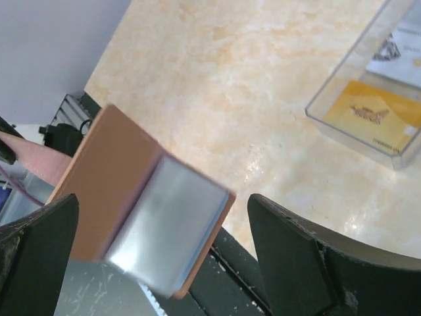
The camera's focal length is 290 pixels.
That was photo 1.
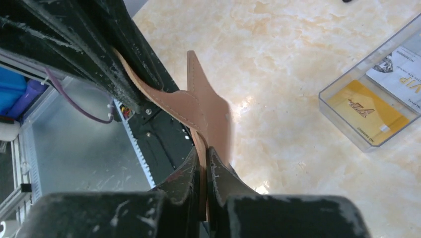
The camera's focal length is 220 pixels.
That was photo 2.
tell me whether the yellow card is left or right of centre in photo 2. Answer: right
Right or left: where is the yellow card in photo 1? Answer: right
